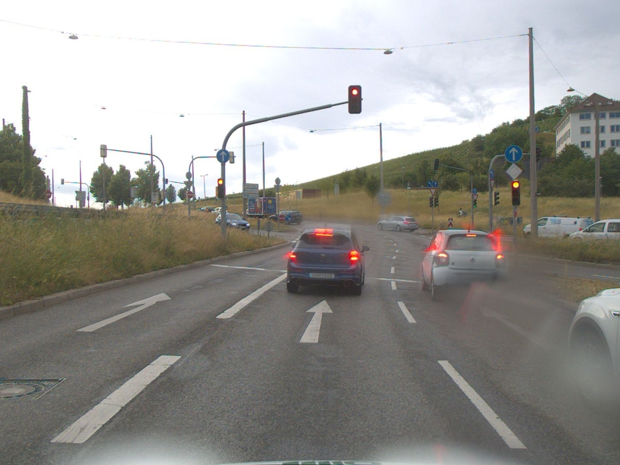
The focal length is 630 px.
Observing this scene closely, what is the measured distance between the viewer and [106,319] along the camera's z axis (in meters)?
10.0

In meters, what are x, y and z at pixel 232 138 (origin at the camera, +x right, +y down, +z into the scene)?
(-3.41, -3.94, 27.51)

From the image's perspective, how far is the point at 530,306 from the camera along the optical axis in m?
13.0

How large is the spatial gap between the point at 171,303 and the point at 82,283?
256cm

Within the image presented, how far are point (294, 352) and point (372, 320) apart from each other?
3.14 meters

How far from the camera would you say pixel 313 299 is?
532 inches

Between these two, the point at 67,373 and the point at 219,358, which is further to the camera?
the point at 219,358

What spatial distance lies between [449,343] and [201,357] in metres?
3.35

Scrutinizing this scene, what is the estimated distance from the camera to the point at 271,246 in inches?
1290

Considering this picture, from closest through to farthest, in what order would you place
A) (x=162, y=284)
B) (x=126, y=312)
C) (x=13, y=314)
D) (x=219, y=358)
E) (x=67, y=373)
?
(x=67, y=373) → (x=219, y=358) → (x=13, y=314) → (x=126, y=312) → (x=162, y=284)

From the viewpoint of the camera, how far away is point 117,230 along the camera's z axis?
18.3 metres

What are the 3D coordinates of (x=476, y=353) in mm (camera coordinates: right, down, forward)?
(2091, 1446, 7888)

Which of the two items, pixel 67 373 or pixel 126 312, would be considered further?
pixel 126 312

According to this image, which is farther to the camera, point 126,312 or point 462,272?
point 462,272

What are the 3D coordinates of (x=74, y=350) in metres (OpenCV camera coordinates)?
(-2.85, 1.37, 7.56)

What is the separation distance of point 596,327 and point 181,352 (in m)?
4.57

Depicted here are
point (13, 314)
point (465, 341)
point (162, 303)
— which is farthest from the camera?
point (162, 303)

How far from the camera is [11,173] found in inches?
2337

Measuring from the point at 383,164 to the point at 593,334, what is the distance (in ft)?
237

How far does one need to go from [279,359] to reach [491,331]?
3980mm

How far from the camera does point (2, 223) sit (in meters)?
13.7

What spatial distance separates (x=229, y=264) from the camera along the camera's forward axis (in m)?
22.8

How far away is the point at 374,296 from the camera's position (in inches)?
556
